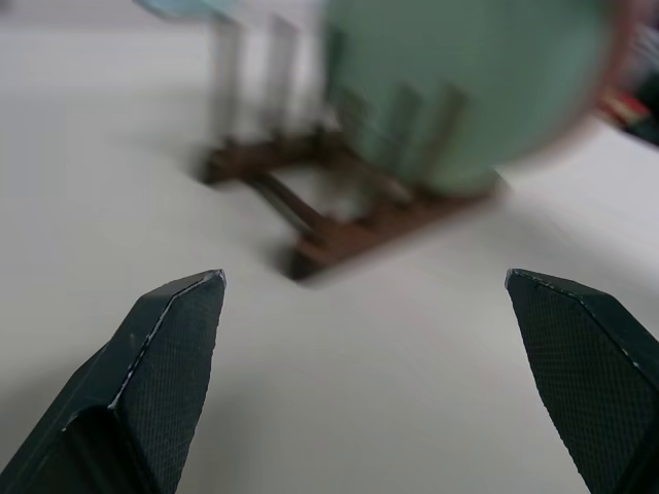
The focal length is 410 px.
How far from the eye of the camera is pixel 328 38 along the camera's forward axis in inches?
10.57

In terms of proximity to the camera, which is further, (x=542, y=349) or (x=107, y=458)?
(x=542, y=349)

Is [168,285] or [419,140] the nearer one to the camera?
[168,285]

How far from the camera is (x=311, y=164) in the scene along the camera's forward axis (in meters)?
0.31

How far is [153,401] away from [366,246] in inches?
7.16

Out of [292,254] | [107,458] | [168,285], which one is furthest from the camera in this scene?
[292,254]

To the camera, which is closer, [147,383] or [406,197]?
[147,383]

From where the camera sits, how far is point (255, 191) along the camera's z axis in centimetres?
26.9

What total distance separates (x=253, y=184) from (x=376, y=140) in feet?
0.29

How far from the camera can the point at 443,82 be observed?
0.22 m

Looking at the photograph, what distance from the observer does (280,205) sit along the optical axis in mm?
262

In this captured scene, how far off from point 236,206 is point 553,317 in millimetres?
202

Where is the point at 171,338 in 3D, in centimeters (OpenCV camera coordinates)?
(-2.8, 1.6, 7.1)

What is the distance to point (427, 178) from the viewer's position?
0.841ft

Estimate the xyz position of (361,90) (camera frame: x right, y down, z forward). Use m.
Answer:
(0.021, -0.104, 0.263)

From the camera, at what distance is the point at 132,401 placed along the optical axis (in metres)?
0.06

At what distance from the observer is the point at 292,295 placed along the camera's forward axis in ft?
0.67

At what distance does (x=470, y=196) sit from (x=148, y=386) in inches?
10.97

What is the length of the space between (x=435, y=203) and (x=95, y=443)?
25.0 centimetres

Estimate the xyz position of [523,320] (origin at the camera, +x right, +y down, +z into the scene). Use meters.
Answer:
(0.046, 0.017, 0.096)

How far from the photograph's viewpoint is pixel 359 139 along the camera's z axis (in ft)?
0.92

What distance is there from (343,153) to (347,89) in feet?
0.17

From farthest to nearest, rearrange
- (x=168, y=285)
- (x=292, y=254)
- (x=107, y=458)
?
(x=292, y=254) → (x=168, y=285) → (x=107, y=458)
